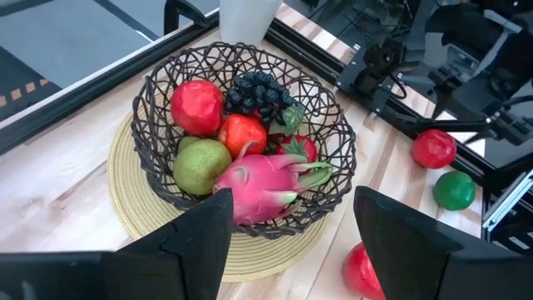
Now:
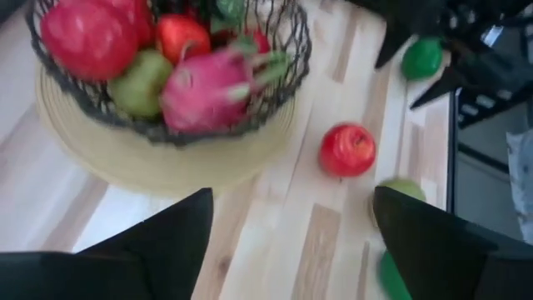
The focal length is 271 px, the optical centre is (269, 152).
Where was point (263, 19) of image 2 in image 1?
[314, 129]
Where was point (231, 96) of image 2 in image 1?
[279, 199]
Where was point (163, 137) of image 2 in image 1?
hidden
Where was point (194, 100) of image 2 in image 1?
[245, 196]
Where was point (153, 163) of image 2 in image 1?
hidden
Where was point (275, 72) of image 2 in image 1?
[317, 176]
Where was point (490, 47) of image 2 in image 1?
[529, 215]
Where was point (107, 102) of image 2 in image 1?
[166, 176]
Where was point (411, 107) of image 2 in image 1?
hidden
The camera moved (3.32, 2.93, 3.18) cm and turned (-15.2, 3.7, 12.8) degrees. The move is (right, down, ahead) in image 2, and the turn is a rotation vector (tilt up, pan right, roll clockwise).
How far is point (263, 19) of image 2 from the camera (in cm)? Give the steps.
Same point in image 1: (314, 129)
Lens distortion: small
Corrected for the turn = (314, 129) rotated by (15.2, -3.7, -12.8) degrees = (284, 46)
Disparity in y = 46 − 19 = 27 px
Pixels from centre = 46 − 152 = -106 px
Depth = (focal length × move down − pixels from centre × move ahead) / disparity = (271 × 2.93 − (-106) × 3.18) / 27 = (794.03 − (-337.08)) / 27 = 1131.11 / 27 = 41.9 cm
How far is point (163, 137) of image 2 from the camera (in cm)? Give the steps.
Same point in image 1: hidden, so can't triangulate
Depth by eye ≈ 26.8 cm
